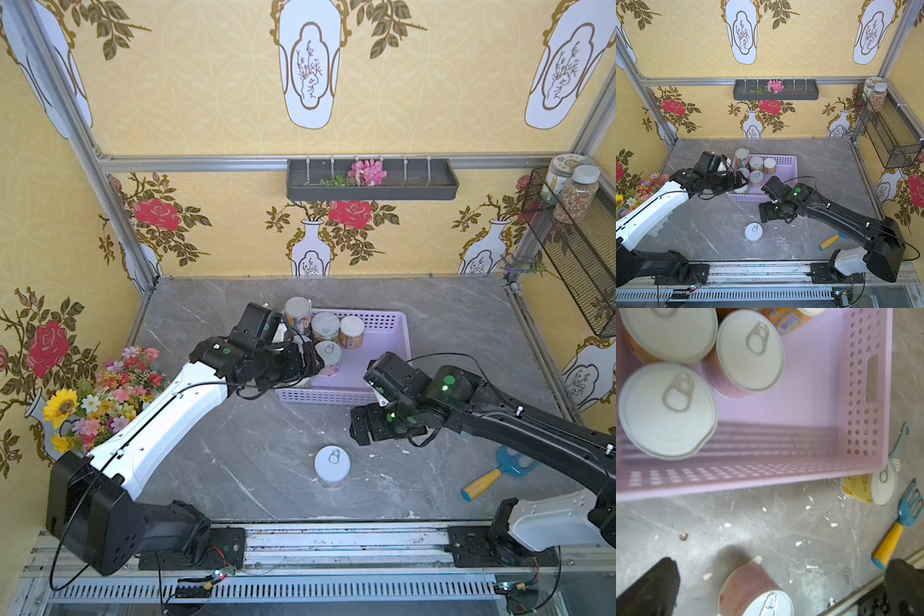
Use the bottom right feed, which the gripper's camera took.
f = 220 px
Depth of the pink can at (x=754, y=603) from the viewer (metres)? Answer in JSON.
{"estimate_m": 0.250}
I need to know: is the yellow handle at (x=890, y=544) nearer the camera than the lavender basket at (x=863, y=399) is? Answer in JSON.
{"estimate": false}
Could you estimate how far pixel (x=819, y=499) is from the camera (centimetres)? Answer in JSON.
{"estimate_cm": 36.9}
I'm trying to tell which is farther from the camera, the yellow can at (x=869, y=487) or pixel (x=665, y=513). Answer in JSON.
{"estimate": "yellow can at (x=869, y=487)"}
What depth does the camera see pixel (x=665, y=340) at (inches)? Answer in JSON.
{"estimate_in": 7.1}
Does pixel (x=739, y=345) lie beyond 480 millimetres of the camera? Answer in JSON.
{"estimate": false}
